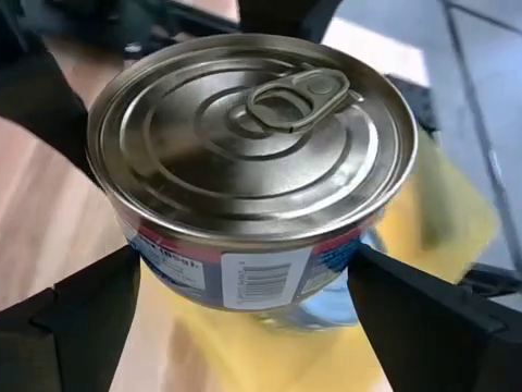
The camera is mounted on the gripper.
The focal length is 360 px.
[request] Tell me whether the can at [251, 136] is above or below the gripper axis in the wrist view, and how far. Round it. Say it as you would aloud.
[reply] up by four centimetres
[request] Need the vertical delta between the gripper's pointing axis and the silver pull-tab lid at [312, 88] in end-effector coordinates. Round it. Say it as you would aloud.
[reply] up by five centimetres
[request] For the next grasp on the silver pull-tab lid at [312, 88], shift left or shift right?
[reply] right
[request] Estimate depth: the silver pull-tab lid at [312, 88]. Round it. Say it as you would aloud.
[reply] nine centimetres
